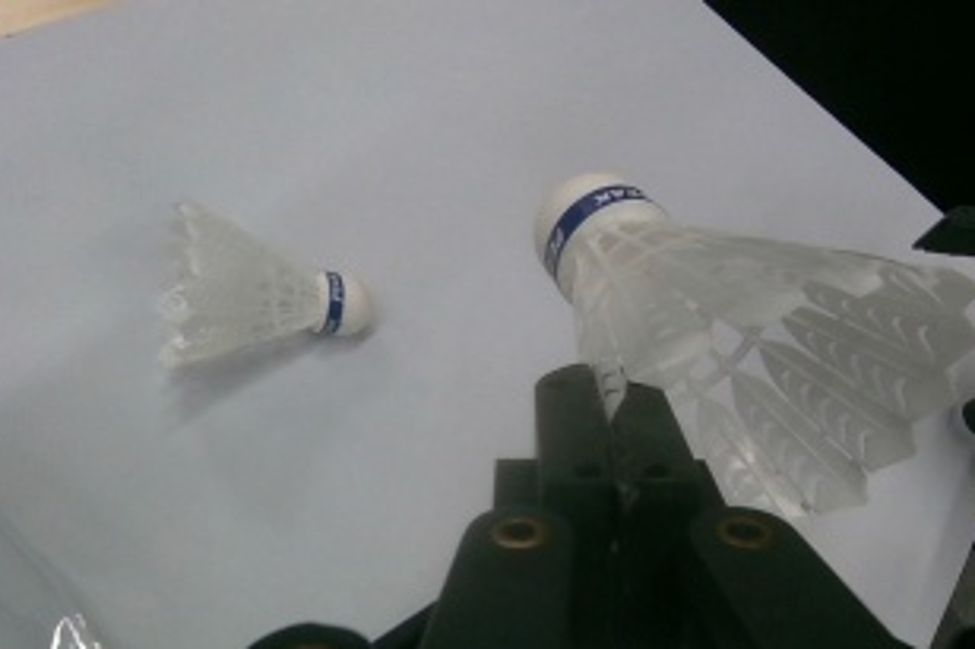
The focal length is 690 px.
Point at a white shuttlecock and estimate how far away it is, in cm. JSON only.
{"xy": [242, 299], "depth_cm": 24.6}
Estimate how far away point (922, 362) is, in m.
0.112
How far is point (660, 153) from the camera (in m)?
0.415
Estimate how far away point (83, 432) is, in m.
0.250
